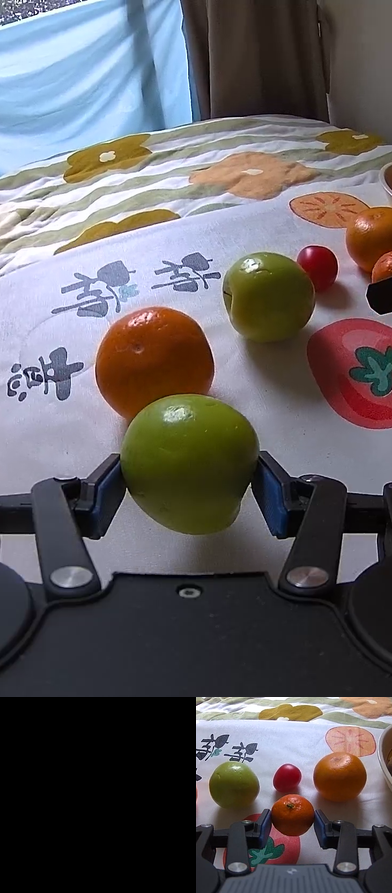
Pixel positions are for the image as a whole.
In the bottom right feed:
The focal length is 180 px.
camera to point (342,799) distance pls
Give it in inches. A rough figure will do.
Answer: Looks like 8 in.
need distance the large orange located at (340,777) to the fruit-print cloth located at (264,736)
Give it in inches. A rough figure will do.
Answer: Looks like 7 in.
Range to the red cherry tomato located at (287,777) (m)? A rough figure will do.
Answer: Around 0.21 m.
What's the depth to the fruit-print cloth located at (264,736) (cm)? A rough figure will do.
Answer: Estimated at 29 cm.
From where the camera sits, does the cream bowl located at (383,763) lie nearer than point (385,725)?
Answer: Yes
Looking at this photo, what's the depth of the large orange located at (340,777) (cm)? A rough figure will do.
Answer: Maybe 18 cm.
